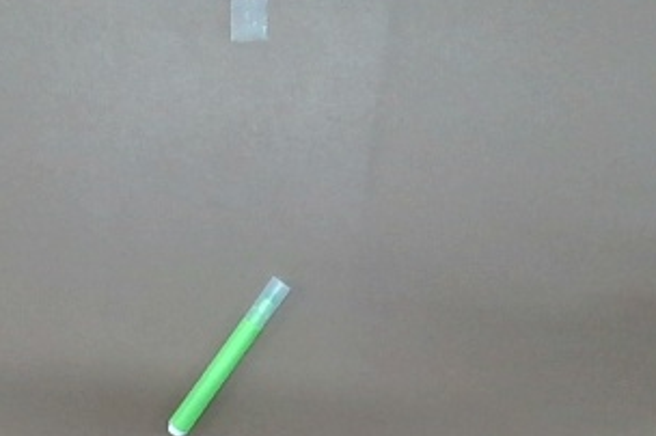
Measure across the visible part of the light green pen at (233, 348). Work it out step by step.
Actual size: about 13.2 cm
Edge pixels: (172, 435), (281, 282)
Size in pixels = sqrt((281 - 172)^2 + (435 - 282)^2) = 188 px
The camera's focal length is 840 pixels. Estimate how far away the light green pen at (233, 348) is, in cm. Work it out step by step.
Distance = focal length * actual size / size in pixels = 840 * 13.2 / 188 = 59.0 cm
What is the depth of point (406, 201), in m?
0.58
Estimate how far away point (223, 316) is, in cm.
59.0
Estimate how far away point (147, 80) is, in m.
0.56
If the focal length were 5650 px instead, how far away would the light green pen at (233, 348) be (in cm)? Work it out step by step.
Distance = focal length * actual size / size in pixels = 5650 * 13.2 / 188 = 396.7 cm
